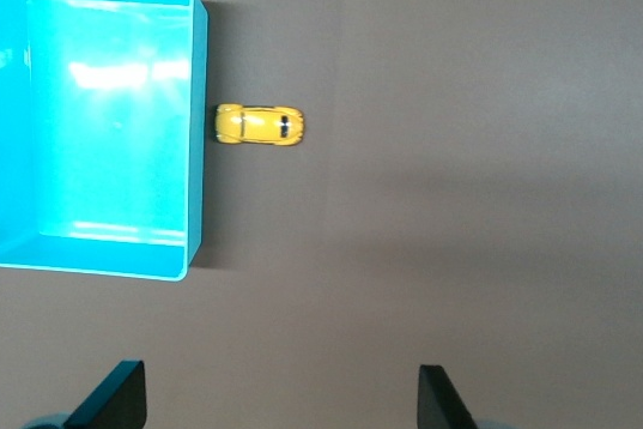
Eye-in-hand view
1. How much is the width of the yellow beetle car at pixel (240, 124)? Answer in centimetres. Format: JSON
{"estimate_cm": 4.3}
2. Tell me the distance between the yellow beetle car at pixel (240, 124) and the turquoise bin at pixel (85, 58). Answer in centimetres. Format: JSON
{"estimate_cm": 21.2}
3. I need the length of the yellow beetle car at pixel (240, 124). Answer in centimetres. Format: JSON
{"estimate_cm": 10.6}
